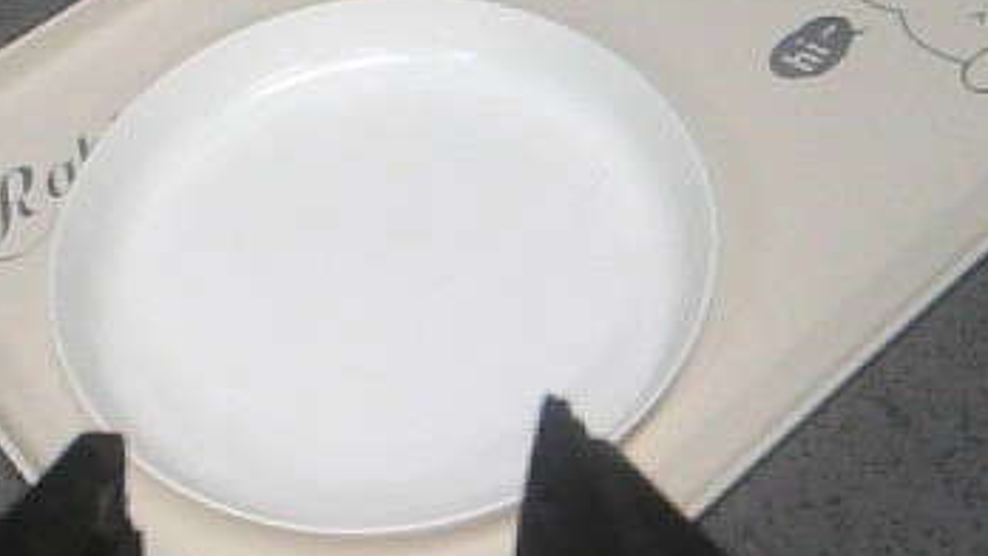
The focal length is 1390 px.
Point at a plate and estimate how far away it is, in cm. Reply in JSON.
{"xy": [393, 219], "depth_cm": 40.6}
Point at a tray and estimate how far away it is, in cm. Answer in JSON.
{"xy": [898, 4], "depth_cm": 43.4}
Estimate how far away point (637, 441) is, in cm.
35.3
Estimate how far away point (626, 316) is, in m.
0.37
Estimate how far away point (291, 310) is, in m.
0.39
